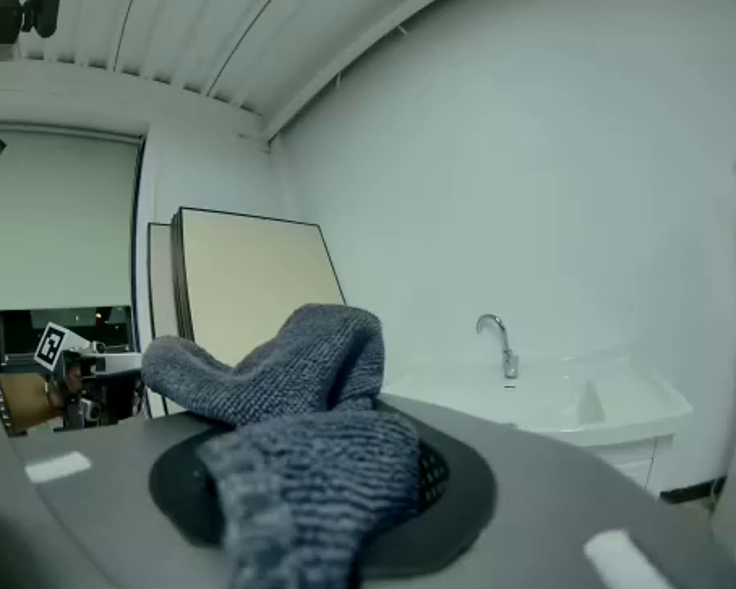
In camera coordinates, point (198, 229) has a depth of 989mm.
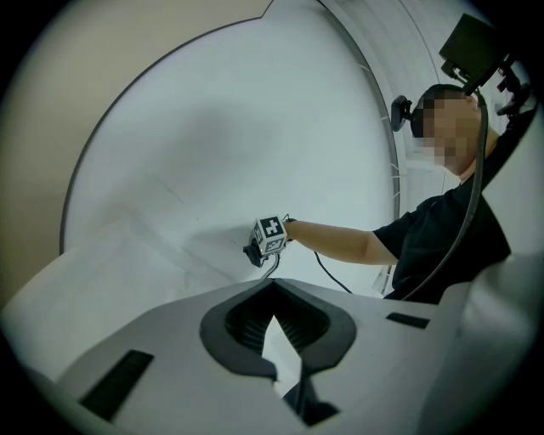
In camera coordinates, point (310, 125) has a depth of 544mm.
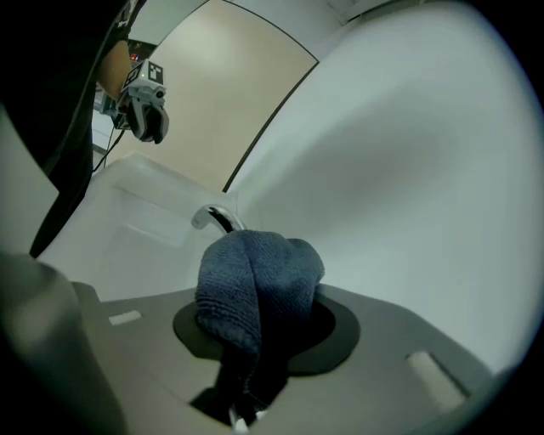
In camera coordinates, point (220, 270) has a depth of 62mm.
